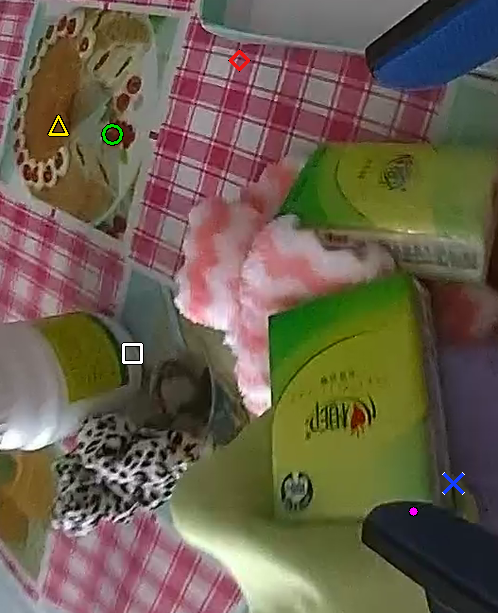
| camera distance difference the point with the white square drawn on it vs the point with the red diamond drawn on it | 44 mm |
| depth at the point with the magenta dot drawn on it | 103 mm |
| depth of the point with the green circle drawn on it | 274 mm |
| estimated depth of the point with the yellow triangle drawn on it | 296 mm |
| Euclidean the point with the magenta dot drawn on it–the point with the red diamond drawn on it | 195 mm |
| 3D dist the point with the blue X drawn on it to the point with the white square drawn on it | 174 mm |
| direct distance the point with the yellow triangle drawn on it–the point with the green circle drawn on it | 45 mm |
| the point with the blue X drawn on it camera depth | 142 mm |
